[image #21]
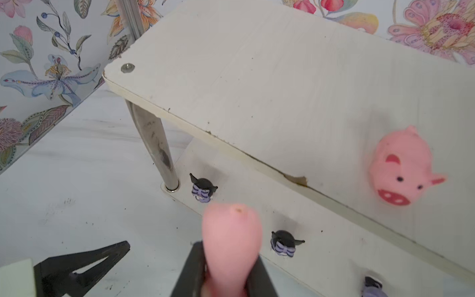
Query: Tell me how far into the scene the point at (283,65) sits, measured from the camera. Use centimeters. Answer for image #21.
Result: 21.5
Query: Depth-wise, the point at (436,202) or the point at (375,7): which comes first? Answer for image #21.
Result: point at (436,202)
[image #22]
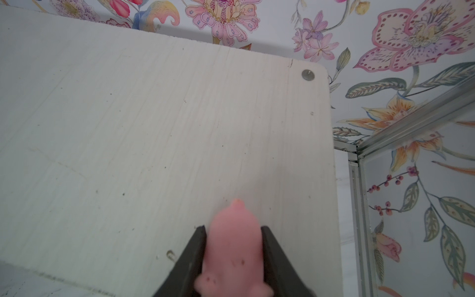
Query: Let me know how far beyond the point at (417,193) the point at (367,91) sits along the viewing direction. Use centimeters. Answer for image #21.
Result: 6.2
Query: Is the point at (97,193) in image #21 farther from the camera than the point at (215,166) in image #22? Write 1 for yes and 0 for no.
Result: 1
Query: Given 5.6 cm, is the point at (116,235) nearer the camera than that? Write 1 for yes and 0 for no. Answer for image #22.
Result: 0
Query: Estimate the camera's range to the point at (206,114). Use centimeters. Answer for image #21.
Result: 18.0
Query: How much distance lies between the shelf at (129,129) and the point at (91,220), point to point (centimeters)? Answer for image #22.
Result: 6.1
